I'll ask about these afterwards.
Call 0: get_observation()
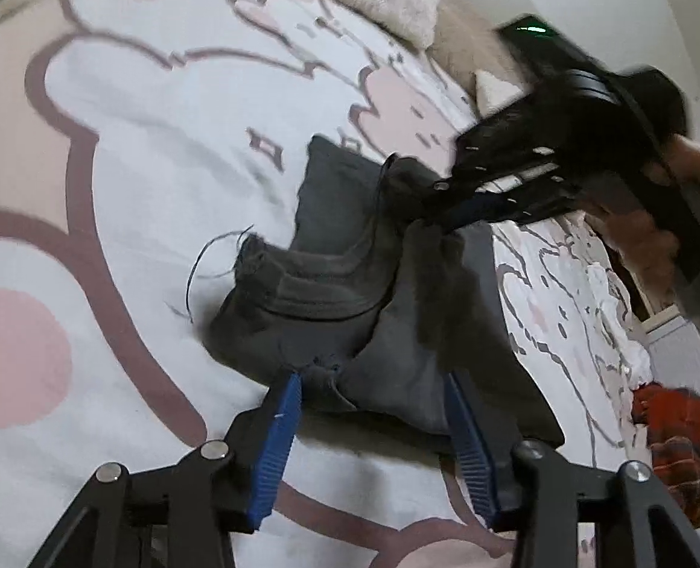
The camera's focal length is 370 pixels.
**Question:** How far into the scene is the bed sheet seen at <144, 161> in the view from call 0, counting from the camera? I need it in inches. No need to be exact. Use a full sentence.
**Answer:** The bed sheet seen at <144, 161> in the view from call 0 sits 5 inches from the camera.

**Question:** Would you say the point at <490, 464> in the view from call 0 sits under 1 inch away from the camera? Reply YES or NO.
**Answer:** NO

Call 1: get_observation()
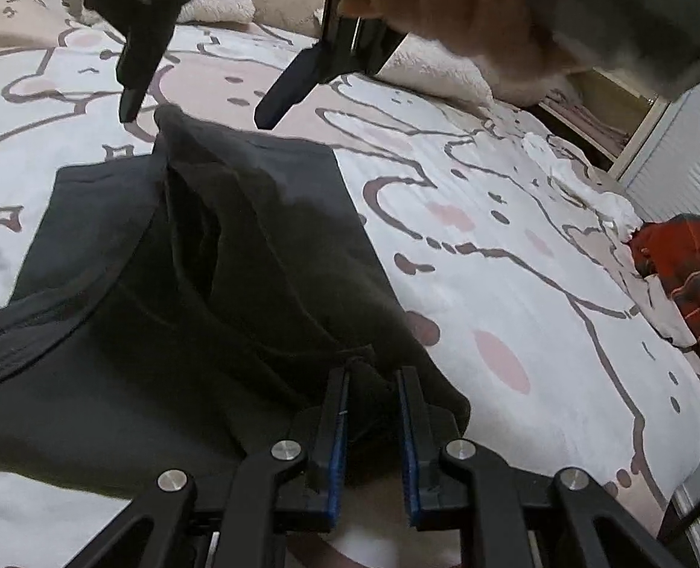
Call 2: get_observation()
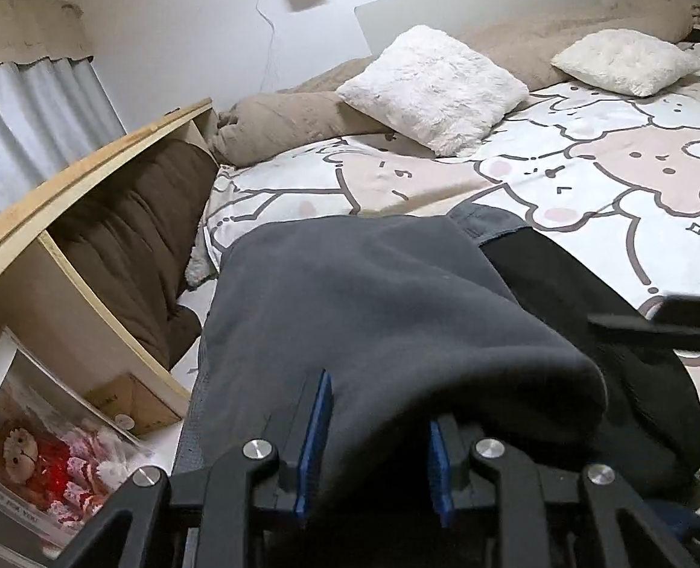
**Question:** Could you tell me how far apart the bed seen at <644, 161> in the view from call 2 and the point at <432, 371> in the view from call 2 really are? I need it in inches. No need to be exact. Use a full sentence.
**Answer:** From the bed seen at <644, 161> in the view from call 2 to the point at <432, 371> in the view from call 2 it is 26 inches.

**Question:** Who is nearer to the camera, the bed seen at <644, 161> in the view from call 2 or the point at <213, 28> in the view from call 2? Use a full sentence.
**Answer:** Between the point at <213, 28> in the view from call 2 and the bed seen at <644, 161> in the view from call 2, the nearer to the camera turns out to be the bed seen at <644, 161> in the view from call 2.

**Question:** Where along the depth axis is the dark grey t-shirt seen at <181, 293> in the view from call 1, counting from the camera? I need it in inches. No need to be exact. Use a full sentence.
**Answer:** Judging by eye, the dark grey t-shirt seen at <181, 293> in the view from call 1 is 5 inches from the camera.

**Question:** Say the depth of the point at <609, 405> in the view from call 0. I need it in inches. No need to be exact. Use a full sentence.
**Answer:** Seen from the camera, the point at <609, 405> in the view from call 0 lies at a depth of 18 inches.

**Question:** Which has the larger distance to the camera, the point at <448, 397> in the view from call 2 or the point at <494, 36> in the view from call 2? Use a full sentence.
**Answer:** Given the point at <448, 397> in the view from call 2 and the point at <494, 36> in the view from call 2, the farther one from the lens is the point at <494, 36> in the view from call 2.

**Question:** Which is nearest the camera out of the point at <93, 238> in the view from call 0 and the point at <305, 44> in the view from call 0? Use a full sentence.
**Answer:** Of the point at <93, 238> in the view from call 0 and the point at <305, 44> in the view from call 0, the one in front from the camera's view is the point at <93, 238> in the view from call 0.

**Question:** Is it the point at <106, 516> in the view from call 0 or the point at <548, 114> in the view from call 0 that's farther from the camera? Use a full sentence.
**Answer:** For the point at <106, 516> in the view from call 0 versus the point at <548, 114> in the view from call 0, the deeper object is the point at <548, 114> in the view from call 0.

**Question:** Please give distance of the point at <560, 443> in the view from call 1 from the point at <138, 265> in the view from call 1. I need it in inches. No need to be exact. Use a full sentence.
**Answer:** The straight-line distance between the point at <560, 443> in the view from call 1 and the point at <138, 265> in the view from call 1 is 9 inches.

